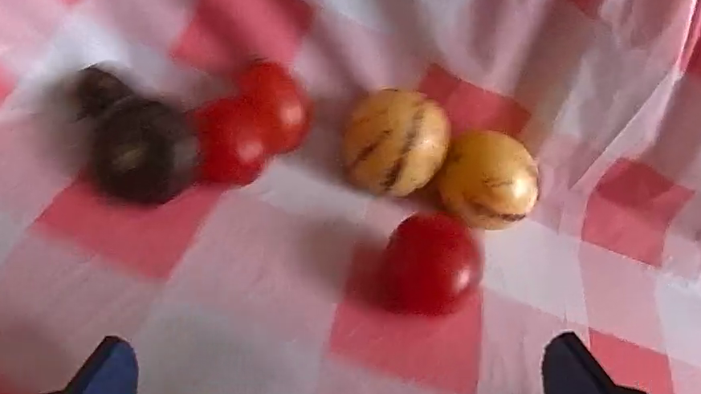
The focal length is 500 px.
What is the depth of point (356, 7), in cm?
20.5
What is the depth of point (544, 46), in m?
0.19
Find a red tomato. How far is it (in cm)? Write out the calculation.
Position in the image: (430, 266)
Edge pixels: (381, 264), (482, 264)
Size in the image = 482 - 381 = 101 px
True size ~ 3.6 cm
Depth = focal length * true size / size in the image = 500 * 3.6 / 101 = 17.8 cm
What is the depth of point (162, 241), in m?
0.17
